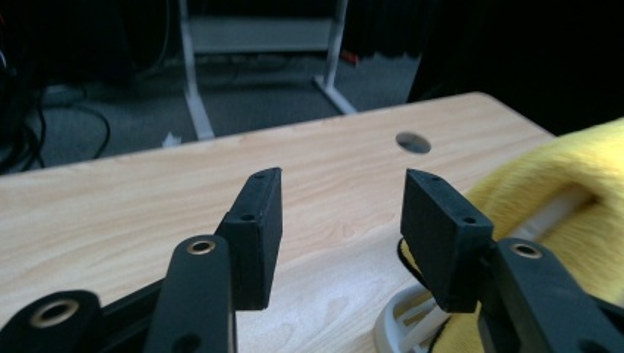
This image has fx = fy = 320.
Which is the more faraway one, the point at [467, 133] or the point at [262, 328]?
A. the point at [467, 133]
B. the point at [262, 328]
A.
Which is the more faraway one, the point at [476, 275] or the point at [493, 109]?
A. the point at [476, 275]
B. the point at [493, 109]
B.
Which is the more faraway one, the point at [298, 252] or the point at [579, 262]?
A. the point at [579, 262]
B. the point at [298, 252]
B.
